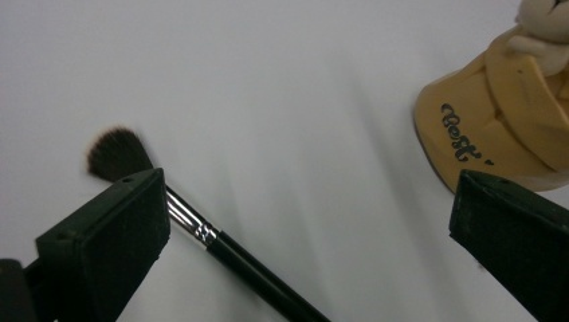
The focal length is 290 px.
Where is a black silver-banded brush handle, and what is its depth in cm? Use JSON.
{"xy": [269, 286], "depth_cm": 13.2}
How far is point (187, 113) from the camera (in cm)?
16.7
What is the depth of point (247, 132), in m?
0.17
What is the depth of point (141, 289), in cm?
13.2
